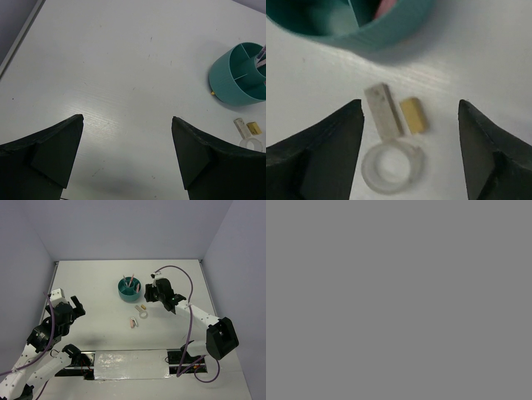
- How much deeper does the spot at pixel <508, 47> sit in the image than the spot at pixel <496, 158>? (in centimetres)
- 18.4 cm
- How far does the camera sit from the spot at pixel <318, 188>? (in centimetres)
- 9.3 cm
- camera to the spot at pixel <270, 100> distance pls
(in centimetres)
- 32.7 cm
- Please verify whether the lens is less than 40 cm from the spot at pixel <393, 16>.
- yes
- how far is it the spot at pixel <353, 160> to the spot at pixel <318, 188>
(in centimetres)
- 4.2 cm
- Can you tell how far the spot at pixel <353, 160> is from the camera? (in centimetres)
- 13.4 cm
